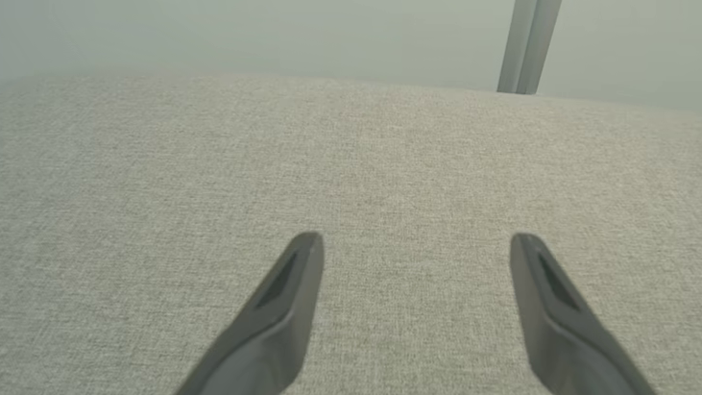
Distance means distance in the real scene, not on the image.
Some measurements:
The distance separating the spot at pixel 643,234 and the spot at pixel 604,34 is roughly 54.9 cm.
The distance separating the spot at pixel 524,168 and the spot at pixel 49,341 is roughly 26.4 cm.
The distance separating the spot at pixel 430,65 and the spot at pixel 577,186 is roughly 48.6 cm.
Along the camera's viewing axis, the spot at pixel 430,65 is 72.4 cm out.
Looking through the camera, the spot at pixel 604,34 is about 67.3 cm away.
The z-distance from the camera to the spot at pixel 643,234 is 24.2 cm.
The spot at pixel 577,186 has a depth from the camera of 27.9 cm.
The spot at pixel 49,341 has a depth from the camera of 19.0 cm.
